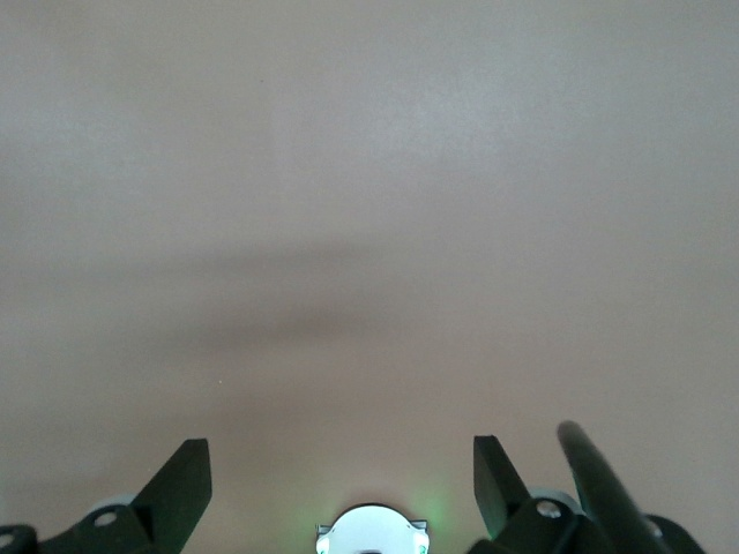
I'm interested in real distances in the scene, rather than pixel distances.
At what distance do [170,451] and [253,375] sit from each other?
0.20 m

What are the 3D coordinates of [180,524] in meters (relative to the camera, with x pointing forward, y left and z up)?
(0.127, 0.055, -0.071)

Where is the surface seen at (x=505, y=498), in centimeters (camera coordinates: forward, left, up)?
(11.4, -3.4, -5.7)

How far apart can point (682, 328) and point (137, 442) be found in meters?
0.88

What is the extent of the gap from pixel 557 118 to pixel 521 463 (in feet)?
1.75

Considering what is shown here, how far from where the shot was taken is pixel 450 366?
0.69m

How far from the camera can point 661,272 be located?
0.65 metres

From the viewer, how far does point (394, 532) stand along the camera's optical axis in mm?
710

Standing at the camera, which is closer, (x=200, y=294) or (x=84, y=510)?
(x=200, y=294)

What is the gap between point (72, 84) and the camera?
601 millimetres

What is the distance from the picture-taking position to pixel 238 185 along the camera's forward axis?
629 millimetres

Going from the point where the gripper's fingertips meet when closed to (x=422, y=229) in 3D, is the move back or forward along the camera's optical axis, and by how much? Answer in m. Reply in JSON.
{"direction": "forward", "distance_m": 0.475}

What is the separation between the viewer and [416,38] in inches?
22.88

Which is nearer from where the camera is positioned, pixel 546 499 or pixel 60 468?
pixel 546 499

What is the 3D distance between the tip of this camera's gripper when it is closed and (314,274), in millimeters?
503

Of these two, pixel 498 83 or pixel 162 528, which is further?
pixel 498 83

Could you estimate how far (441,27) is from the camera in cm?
57.7

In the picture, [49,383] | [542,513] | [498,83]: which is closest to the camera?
[542,513]

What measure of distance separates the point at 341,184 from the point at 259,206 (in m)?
0.12

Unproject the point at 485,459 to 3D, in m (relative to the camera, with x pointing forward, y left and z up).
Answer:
(0.136, -0.035, -0.055)

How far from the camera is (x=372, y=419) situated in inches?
27.96

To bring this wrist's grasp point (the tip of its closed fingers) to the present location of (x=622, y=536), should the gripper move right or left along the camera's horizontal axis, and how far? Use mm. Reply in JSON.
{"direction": "right", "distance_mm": 65}

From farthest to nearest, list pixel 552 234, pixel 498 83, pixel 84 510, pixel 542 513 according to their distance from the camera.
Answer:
pixel 84 510
pixel 552 234
pixel 498 83
pixel 542 513

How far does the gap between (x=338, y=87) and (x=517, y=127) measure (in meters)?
0.25

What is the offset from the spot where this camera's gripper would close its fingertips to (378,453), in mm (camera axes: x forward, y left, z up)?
(560, -20, -223)

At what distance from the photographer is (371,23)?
578 mm

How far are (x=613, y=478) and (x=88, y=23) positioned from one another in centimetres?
74.8
